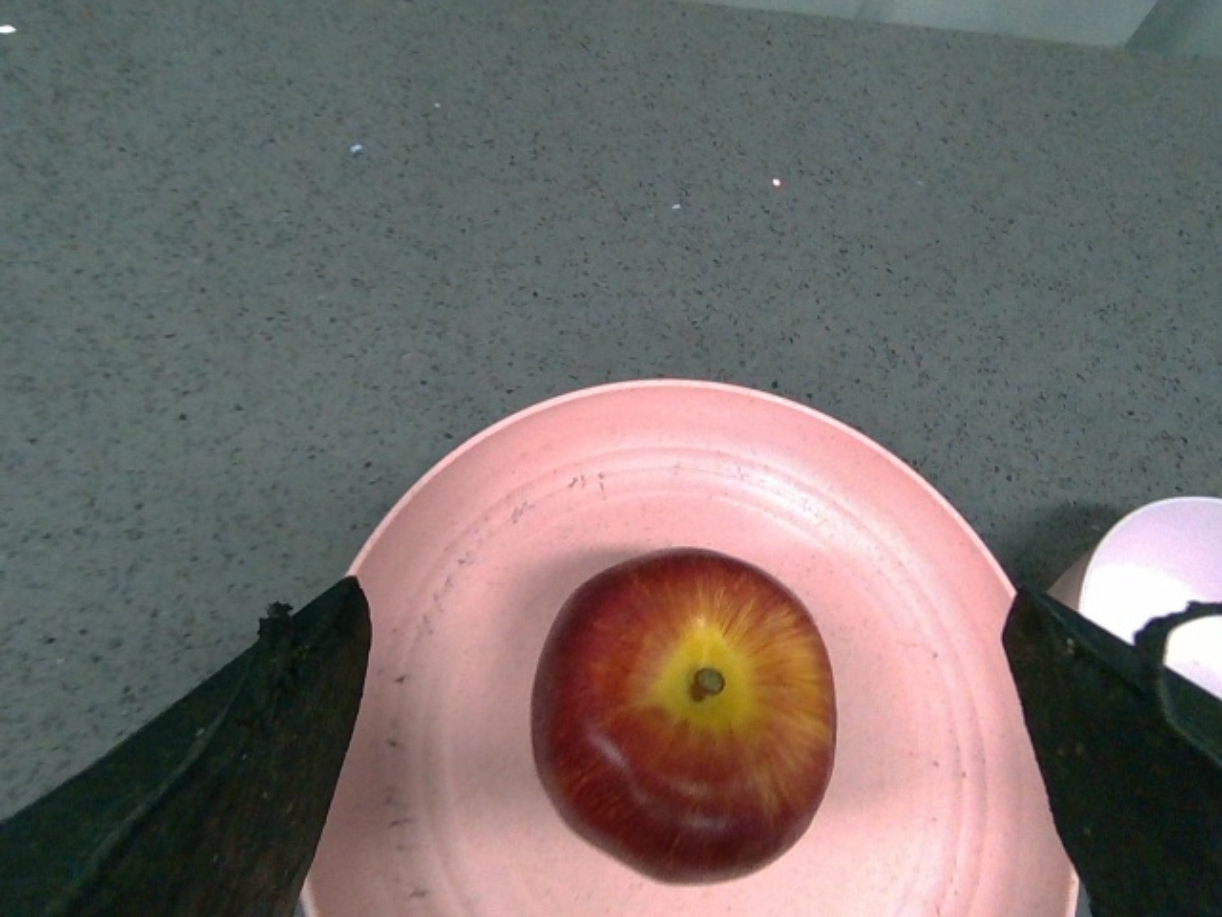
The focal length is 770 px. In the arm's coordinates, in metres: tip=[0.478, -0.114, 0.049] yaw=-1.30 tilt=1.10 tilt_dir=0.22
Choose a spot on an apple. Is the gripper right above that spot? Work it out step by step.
Apple: pixel (684, 698)
Where the gripper would land: (615, 743)
Gap right in the image ~ 0.015 m
Gap up in the image ~ 0.009 m
Image right, in the arm's axes = (cos(yaw), sin(yaw)) = (cos(-1.30), sin(-1.30)) = (0.267, -0.964)
Image up, in the arm's axes = (-sin(yaw), cos(yaw)) = (0.964, 0.267)
Move = gap right * image right + gap up * image up = 0.015 * (0.267, -0.964) + 0.009 * (0.964, 0.267) = (0.013, -0.012) m
Goal = tip + move = (0.478, -0.114) + (0.013, -0.012) = (0.491, -0.126) m
Length of the move = sqrt(0.013**2 + (-0.012)**2) = 0.018 m
Lined up (within 0.02 m)? 0.018 < 0.02, so yes
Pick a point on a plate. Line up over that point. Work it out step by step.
Plate: pixel (930, 826)
Where the gripper would land: (615, 743)
Gap right in the image ~ 0.106 m
Gap up in the image ~ -0.006 m
Image right, in the arm's axes = (cos(yaw), sin(yaw)) = (cos(-1.30), sin(-1.30)) = (0.267, -0.964)
Image up, in the arm's axes = (-sin(yaw), cos(yaw)) = (0.964, 0.267)
Move = gap right * image right + gap up * image up = 0.106 * (0.267, -0.964) + (-0.006) * (0.964, 0.267) = (0.023, -0.104) m
Goal = tip + move = (0.478, -0.114) + (0.023, -0.104) = (0.501, -0.218) m
Length of the move = sqrt(0.023**2 + (-0.104)**2) = 0.107 m
Lined up already (within 0.02 m)? 0.107 >= 0.02, so no
